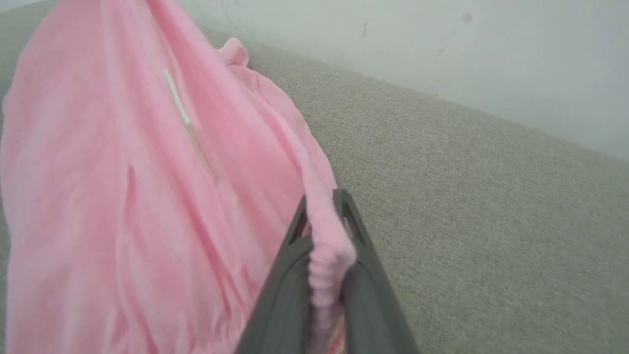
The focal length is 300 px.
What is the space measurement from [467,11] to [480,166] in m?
0.218

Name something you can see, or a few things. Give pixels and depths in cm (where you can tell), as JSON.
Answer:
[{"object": "ruffled band", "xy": [327, 240]}, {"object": "pale wall", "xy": [488, 19], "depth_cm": 32.1}]

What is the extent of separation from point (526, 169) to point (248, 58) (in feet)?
0.895

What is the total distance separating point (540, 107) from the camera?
0.352 metres

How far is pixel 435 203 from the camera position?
0.194 metres

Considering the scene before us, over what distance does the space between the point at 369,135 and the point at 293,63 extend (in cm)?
13.4

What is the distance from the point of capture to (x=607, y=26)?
266 mm

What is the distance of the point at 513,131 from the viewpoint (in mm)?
257

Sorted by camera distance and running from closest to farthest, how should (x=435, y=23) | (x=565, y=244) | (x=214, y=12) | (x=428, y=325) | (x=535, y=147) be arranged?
(x=428, y=325) → (x=565, y=244) → (x=535, y=147) → (x=435, y=23) → (x=214, y=12)

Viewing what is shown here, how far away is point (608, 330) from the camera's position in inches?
5.79

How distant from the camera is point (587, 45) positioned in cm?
28.6

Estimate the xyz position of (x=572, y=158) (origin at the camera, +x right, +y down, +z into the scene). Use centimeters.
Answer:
(21.4, -1.5, 23.6)

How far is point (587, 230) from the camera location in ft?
0.611

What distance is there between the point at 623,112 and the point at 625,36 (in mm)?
88

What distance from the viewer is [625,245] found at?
0.591ft

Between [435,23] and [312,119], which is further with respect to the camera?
[435,23]

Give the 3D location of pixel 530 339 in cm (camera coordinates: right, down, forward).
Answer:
(10.6, 8.0, 14.4)

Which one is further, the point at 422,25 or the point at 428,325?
the point at 422,25
